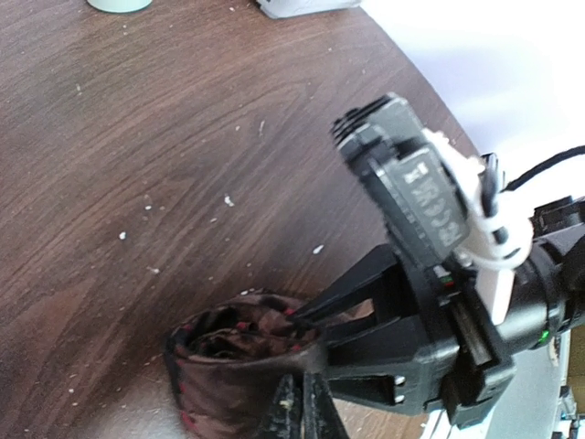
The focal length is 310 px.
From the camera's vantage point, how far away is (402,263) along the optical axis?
0.450ft

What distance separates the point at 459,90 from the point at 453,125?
0.231 ft

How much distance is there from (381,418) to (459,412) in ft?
0.397

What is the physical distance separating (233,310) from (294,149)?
0.419ft

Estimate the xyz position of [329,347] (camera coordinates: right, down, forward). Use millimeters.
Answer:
(12, 51, 125)

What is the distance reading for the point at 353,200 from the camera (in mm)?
242

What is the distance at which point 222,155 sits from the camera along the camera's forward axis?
19.0 centimetres

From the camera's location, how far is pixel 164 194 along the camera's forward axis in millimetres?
163

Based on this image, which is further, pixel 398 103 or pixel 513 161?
pixel 513 161

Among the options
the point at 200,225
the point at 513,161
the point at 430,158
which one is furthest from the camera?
the point at 513,161

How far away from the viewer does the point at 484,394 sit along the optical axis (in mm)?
90

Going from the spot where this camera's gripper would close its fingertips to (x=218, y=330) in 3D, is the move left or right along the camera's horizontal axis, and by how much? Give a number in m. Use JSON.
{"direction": "left", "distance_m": 0.040}

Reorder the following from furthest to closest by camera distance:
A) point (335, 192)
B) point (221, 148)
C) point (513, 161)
point (513, 161) → point (335, 192) → point (221, 148)

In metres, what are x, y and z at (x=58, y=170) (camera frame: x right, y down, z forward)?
(-0.133, -0.032, 0.130)

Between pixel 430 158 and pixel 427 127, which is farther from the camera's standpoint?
pixel 427 127

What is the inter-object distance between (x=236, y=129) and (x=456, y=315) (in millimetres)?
174

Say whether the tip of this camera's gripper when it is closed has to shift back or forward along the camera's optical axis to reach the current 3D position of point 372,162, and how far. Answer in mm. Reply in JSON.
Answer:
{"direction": "back", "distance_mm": 20}

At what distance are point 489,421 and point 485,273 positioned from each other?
0.311 m

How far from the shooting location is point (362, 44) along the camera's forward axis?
33.8 cm

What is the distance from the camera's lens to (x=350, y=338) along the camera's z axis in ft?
0.405

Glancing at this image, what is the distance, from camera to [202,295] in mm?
159

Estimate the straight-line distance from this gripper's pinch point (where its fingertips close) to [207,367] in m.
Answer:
0.039

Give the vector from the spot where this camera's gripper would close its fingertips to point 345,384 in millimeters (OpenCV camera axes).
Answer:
(21, 25, 44)

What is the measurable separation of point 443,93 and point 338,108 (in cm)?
28.3

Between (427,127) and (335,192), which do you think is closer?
(335,192)

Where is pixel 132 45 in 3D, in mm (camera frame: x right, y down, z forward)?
(-122, -132, 172)

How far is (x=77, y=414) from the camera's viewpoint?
0.104m
